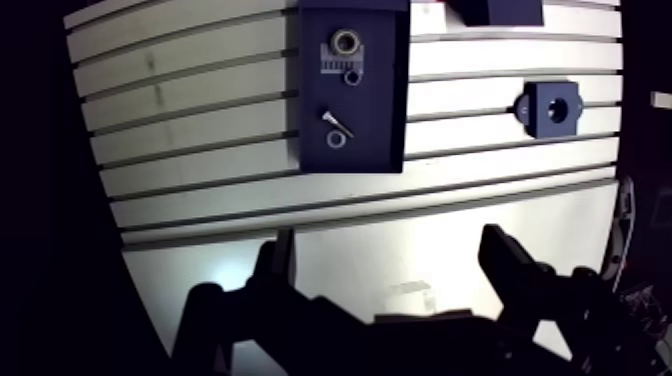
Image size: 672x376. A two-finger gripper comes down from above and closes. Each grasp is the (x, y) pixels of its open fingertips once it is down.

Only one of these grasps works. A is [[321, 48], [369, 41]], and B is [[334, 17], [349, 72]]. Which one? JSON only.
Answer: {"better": "A", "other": "blocked"}

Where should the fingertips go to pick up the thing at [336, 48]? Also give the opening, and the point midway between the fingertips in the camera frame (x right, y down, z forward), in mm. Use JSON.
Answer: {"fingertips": [[316, 48], [373, 38]], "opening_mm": 68, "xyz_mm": [27, -172, 421]}

